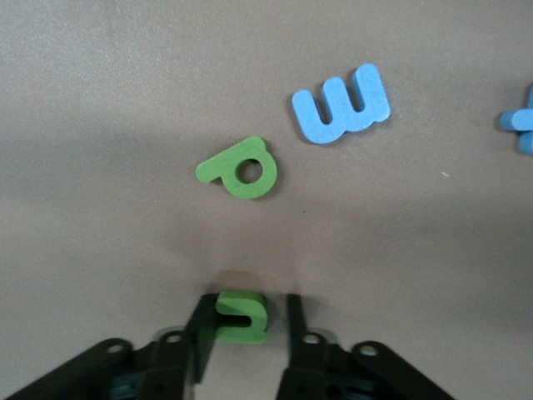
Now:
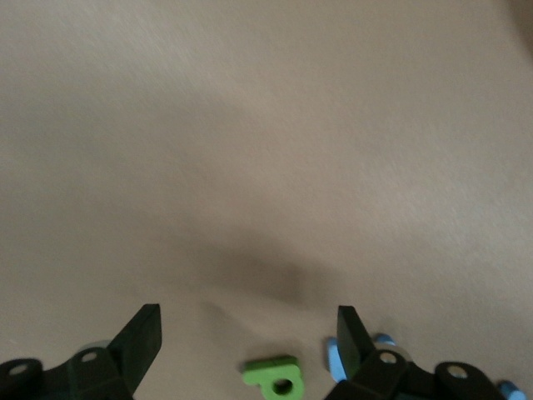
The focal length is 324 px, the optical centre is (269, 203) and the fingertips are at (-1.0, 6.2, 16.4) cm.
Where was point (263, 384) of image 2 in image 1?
[225, 176]
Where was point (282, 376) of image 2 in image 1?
[246, 156]
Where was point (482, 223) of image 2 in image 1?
out of view
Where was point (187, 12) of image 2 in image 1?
out of view
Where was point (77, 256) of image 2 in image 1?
out of view
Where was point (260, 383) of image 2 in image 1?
[221, 176]
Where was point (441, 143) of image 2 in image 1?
out of view
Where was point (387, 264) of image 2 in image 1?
out of view
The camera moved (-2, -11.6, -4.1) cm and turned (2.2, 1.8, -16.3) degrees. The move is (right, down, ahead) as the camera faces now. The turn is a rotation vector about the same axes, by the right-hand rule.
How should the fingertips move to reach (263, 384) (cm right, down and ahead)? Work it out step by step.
Match in image 1: (225, 176)
Lens distortion: small
Corrected for the turn = (225, 176) rotated by (-2.2, -1.8, 16.3) degrees = (222, 176)
Disparity in y = 176 - 384 = -208 px
Pixels from centre = 176 - 203 = -27 px
Depth = (focal length * move down - pixels from centre * move ahead) / disparity = (324 * (-11.6) - (-27) * (-4.1)) / (-208) = (-3758.4 - 110.7) / (-208) = -3869.1 / (-208) = 18.6 cm
Right of the camera = (x - centre x) * depth / focal length = (263 - 269) * 18.6 / 324 = -0.3 cm
Down from the camera = (y - centre y) * depth / focal length = (384 - 203) * 18.6 / 324 = 10.4 cm
From the fingertips = (right, down, depth) - fingertips = (-0.3, 10.4, 18.6) - (-1.0, 6.2, 16.4) = (0.7, 4.2, 2.2) cm
Between the fingers? no
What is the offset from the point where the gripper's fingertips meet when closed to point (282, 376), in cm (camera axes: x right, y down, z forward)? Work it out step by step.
Match in image 1: (246, 156)
Lens distortion: small
Corrected for the turn = (246, 156) rotated by (-2.2, -1.8, 16.3) degrees = (248, 162)
Disparity in y = 162 - 376 = -214 px
Pixels from centre = 162 - 203 = -41 px
Depth = (focal length * move down - pixels from centre * move ahead) / disparity = (324 * (-11.6) - (-41) * (-4.1)) / (-214) = (-3758.4 - 168.1) / (-214) = -3926.5 / (-214) = 18.3 cm
Right of the camera = (x - centre x) * depth / focal length = (282 - 269) * 18.3 / 324 = 0.7 cm
Down from the camera = (y - centre y) * depth / focal length = (376 - 203) * 18.3 / 324 = 9.8 cm
From the fingertips = (right, down, depth) - fingertips = (0.7, 9.8, 18.3) - (-1.0, 6.2, 16.4) = (1.7, 3.6, 1.9) cm
Between the fingers? no
